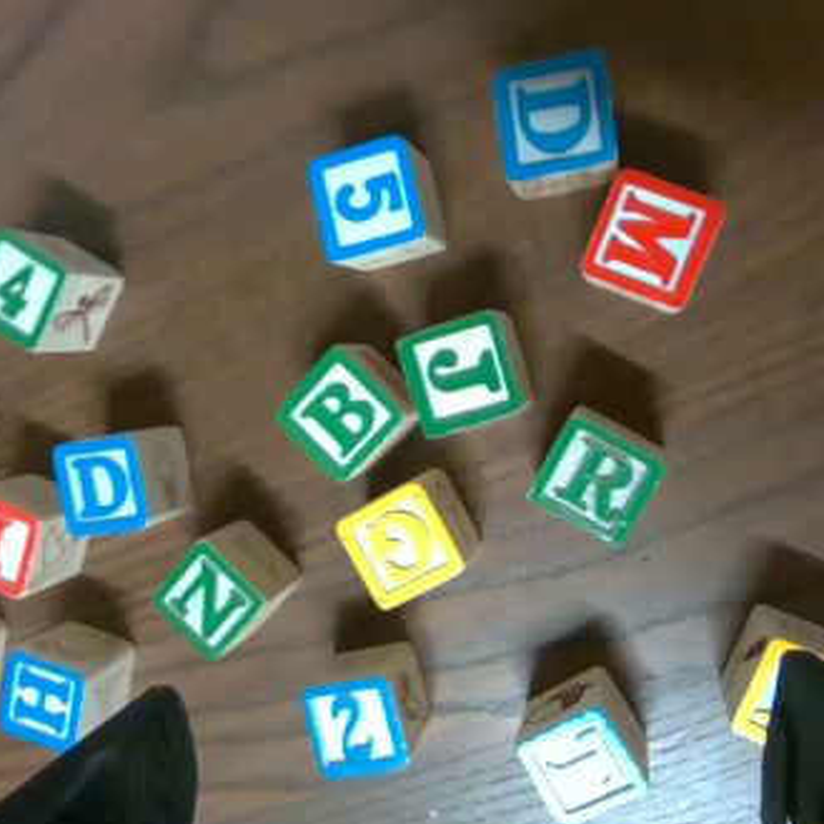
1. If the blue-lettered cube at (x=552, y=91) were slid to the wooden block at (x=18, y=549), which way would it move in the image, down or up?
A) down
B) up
A
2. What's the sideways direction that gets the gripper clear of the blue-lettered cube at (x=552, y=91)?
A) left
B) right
A
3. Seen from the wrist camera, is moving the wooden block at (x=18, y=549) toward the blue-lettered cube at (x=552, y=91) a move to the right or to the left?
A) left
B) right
B
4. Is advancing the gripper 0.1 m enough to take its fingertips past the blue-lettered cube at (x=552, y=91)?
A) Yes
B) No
B
